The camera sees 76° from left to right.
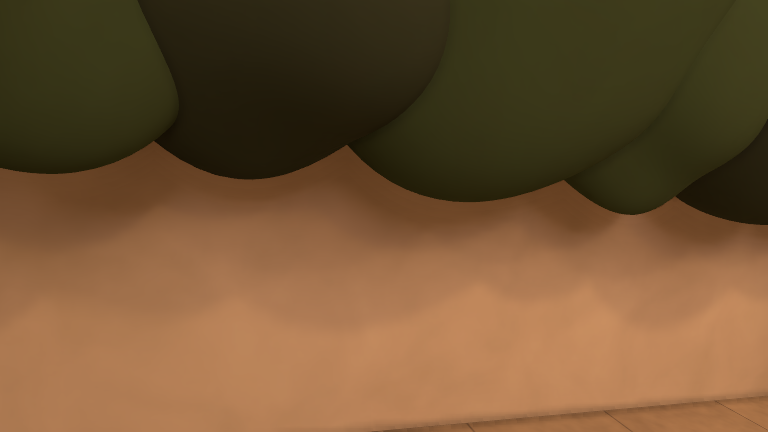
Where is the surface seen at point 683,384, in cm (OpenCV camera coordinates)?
(123.3, 69.4, 203.7)

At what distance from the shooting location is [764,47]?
114.4 cm

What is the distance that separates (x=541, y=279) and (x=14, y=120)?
1.509 metres

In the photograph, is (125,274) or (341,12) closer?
(341,12)

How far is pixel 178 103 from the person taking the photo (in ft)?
2.900

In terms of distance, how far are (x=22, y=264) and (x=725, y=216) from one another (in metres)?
1.977

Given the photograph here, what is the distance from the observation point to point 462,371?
1673 mm

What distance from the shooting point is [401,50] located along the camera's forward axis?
85.7 cm

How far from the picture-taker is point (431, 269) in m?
1.566

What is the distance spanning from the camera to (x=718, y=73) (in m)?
1.130

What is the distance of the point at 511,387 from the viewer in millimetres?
1752

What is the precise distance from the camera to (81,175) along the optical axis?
1.209 meters

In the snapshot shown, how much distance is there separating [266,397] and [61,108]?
39.43 inches

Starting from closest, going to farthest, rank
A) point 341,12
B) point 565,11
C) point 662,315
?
point 341,12 < point 565,11 < point 662,315

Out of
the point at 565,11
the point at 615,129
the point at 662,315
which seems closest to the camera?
the point at 565,11

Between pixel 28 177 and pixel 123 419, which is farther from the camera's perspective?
pixel 123 419

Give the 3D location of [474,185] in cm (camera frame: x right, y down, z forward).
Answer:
(20.1, -6.8, 110.1)

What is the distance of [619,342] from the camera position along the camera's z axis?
1.881 meters

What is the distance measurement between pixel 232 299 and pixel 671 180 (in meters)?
1.232

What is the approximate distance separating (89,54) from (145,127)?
143 mm

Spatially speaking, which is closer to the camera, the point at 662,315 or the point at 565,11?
the point at 565,11

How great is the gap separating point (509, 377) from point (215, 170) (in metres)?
1.246

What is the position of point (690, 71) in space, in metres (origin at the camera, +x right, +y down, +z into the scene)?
(0.694, -0.327, 1.121)
